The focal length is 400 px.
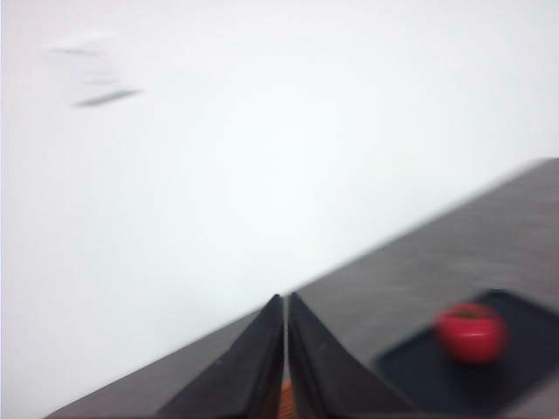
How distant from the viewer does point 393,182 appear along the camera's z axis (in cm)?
91.6

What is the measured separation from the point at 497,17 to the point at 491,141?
0.958 ft

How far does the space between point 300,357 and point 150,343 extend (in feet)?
2.41

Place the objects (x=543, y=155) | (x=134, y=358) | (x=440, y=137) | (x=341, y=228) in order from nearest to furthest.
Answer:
(x=134, y=358) < (x=341, y=228) < (x=440, y=137) < (x=543, y=155)

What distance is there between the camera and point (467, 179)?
101.4cm

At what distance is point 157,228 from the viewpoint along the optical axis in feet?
2.32

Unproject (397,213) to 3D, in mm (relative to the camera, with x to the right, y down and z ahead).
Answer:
(265, 9, 943)

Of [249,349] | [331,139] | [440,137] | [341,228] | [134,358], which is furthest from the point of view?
[440,137]

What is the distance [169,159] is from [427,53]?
1.984 ft

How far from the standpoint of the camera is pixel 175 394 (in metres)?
0.66

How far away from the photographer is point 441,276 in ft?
2.49

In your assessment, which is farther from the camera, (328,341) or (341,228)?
(341,228)

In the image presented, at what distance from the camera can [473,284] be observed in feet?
2.34

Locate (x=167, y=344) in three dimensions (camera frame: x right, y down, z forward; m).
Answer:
(-0.227, 0.257, 0.759)

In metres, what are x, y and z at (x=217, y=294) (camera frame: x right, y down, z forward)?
(-0.137, 0.168, 0.785)

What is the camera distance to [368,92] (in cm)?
83.8

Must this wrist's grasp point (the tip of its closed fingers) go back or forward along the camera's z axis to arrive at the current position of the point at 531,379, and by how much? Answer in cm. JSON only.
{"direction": "forward", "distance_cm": 37.9}

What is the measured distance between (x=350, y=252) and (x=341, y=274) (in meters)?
0.07

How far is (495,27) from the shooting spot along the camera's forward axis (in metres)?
0.94

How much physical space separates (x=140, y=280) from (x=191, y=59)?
39.8cm

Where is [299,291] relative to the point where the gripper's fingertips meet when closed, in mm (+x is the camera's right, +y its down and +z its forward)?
(27, 145, 718)

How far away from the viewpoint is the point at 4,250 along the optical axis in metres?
0.62

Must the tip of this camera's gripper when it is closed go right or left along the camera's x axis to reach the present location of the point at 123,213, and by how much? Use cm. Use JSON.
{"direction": "left", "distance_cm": 27.8}

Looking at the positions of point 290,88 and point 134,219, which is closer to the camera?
point 134,219

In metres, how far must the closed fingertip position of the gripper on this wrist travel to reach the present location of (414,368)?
0.52

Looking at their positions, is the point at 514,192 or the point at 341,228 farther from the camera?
the point at 514,192

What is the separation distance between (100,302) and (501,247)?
0.76 meters
